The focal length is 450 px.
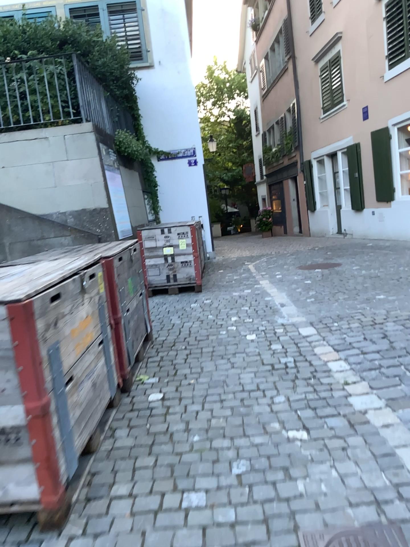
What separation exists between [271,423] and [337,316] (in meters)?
2.11

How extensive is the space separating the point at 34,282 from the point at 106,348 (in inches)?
37.5

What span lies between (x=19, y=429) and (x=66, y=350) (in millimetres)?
408

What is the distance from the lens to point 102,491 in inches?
79.2

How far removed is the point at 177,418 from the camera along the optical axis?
2646 mm

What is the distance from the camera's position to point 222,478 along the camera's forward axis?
204 cm

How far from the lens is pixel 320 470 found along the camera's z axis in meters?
2.01

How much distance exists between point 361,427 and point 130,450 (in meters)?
1.19

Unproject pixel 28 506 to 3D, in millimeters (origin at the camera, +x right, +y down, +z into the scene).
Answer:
(-696, 942, 1784)

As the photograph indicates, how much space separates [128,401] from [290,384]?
1061 mm

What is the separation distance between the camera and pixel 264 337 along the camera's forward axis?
3.97m

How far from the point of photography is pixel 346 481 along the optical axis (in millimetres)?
1921

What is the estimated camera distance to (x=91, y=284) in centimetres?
249

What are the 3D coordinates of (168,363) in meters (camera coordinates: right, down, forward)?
(-0.28, 0.76, 3.58)

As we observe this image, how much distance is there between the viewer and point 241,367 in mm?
3338

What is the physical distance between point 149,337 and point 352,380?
1991 mm

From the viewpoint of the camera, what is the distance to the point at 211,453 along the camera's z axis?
88.6 inches

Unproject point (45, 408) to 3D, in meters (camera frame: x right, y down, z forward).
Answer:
(-0.61, 0.54, 1.73)
